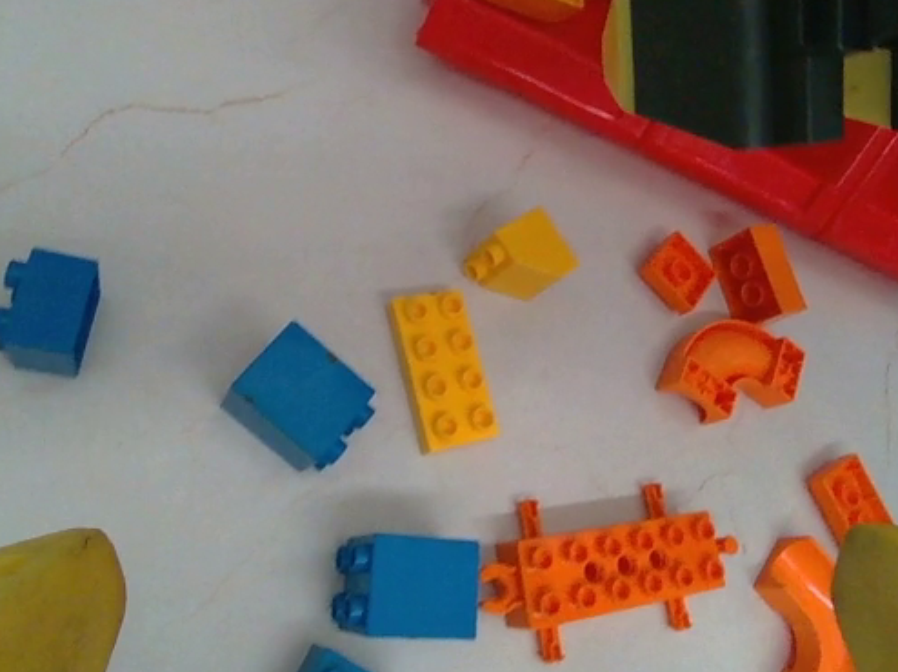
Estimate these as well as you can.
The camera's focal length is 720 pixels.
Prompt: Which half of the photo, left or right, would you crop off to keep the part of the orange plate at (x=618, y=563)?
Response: left

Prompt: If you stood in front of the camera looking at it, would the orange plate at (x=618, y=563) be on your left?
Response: yes

